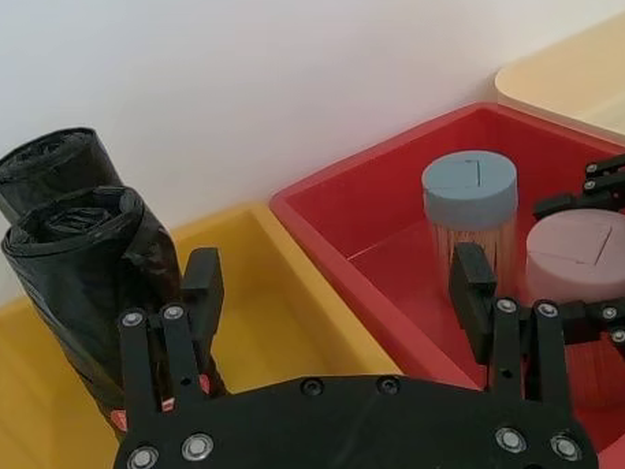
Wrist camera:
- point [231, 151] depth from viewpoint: 33.5 centimeters
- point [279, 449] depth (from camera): 10.3 centimeters
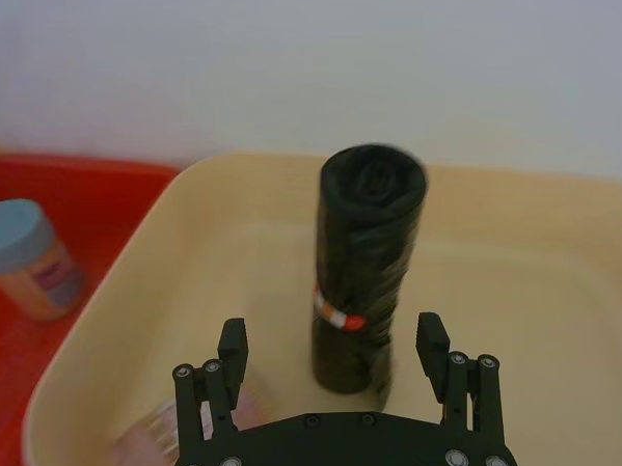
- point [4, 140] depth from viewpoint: 35.9 centimeters
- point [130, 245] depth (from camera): 24.9 centimeters
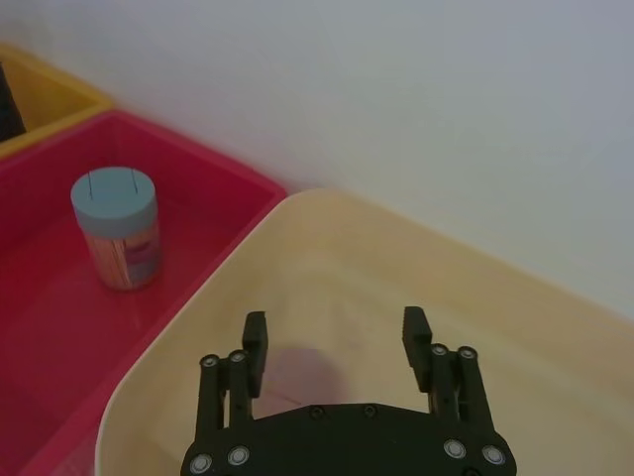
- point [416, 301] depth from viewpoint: 33.5 centimeters
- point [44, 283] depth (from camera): 27.6 centimeters
